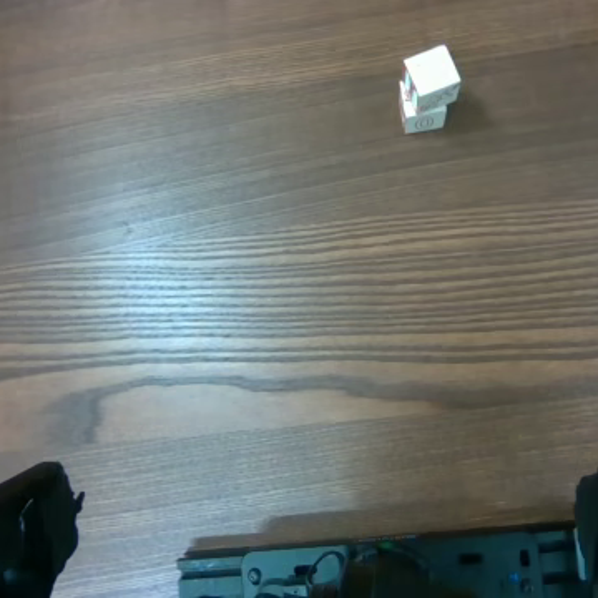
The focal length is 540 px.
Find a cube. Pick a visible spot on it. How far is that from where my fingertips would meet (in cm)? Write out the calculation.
Where the fingertips would meet: at (330, 491), depth ≈ 9.5 cm
Cube: at (429, 75), depth ≈ 36.1 cm
Forward = object depth - fingertip depth = 36.1 - 9.5 = 26.6 cm
Right of the fingertips ≈ 6.4 cm
Down from the fingertips ≈ -18.5 cm
Distance = √(forward² + right² + down²) = √(26.6² + 6.4² + (-18.5)²) = 33.0 cm
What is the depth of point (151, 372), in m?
0.421
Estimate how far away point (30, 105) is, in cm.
46.2
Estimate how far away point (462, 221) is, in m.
0.408
